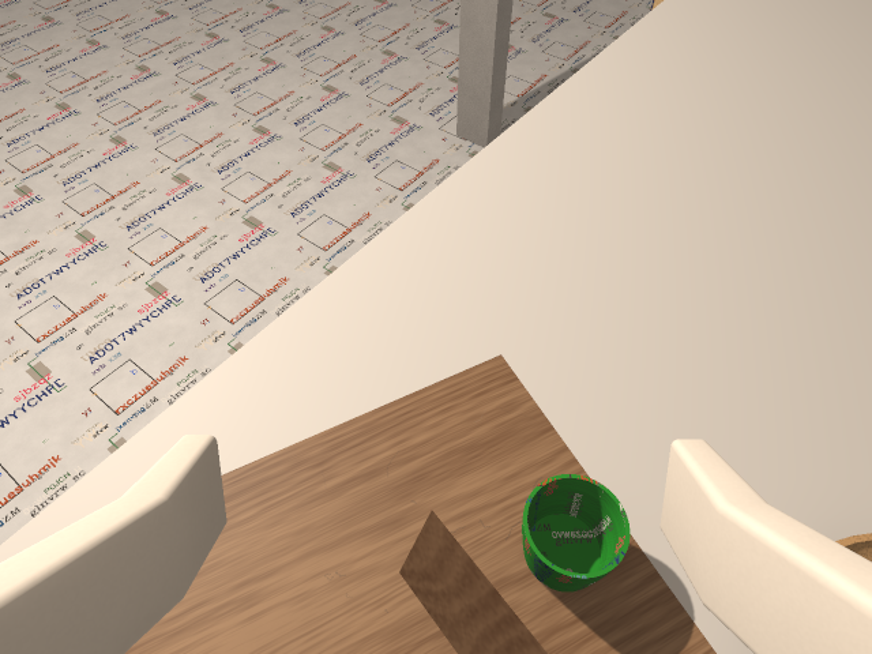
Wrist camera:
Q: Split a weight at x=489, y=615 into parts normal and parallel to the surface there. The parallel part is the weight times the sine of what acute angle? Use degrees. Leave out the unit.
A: 66
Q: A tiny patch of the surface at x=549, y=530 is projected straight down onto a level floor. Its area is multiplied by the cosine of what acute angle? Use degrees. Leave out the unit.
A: 0
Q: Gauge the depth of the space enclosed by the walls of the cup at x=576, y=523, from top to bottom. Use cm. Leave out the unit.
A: 3.7
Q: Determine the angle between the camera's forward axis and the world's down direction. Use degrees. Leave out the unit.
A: 39
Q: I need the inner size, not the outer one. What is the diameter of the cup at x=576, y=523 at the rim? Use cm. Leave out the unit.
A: 4.8
